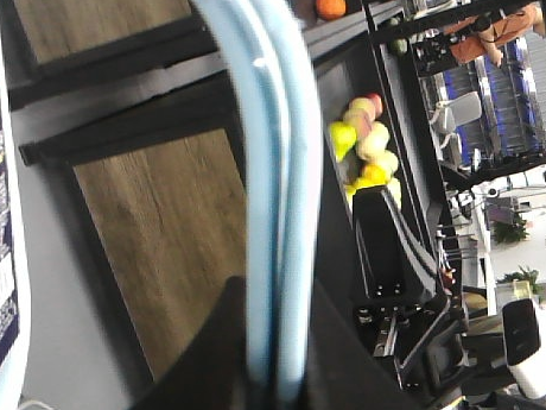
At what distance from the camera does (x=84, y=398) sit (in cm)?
141.6

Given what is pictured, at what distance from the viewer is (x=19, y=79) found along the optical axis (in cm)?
133.2

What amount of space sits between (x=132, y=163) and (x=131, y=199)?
0.276ft

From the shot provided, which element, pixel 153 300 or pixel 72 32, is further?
pixel 153 300

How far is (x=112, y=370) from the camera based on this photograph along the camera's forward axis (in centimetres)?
151.8

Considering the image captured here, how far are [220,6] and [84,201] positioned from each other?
1.330 m

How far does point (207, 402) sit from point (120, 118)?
1249mm

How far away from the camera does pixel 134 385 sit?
151.9 cm

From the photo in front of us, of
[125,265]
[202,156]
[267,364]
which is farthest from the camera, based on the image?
[125,265]

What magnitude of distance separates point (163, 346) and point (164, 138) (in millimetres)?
520

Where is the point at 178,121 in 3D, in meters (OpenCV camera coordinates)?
(-0.196, -0.173, 1.207)

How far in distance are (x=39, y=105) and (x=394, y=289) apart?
45.18 inches

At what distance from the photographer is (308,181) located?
84 millimetres

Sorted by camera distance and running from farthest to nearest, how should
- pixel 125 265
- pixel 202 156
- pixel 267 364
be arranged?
1. pixel 125 265
2. pixel 202 156
3. pixel 267 364

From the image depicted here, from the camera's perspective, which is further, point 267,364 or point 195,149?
point 195,149

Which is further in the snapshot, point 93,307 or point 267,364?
point 93,307

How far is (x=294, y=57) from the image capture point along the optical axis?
82 mm

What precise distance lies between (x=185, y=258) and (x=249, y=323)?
4.069 feet

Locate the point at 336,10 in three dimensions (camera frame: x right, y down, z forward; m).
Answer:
(0.151, -0.465, 1.374)

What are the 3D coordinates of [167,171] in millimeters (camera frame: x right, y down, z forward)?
(-223, -71, 1243)

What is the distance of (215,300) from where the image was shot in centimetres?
132.9

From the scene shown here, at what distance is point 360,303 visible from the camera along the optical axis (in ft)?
1.224

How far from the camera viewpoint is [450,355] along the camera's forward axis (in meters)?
0.392
